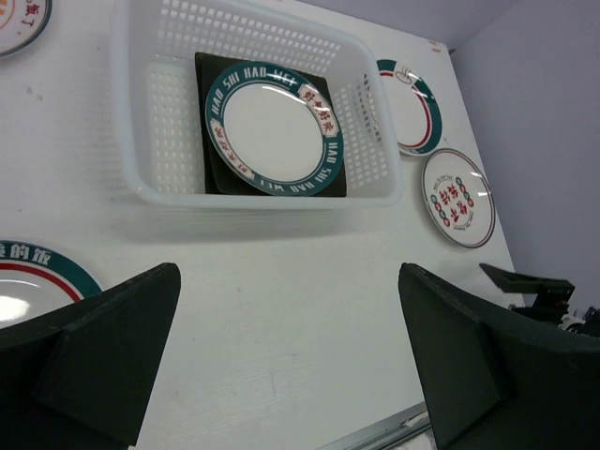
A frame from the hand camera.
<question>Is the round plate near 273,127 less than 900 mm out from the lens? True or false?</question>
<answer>True</answer>
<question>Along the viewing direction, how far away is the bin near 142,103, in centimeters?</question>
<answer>43.3 cm</answer>
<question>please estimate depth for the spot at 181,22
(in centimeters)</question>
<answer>43.2 cm</answer>
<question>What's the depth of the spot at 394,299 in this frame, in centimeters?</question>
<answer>54.8 cm</answer>
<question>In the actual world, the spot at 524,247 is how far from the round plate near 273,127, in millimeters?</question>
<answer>608 mm</answer>
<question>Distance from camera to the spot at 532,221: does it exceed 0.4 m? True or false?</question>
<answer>True</answer>
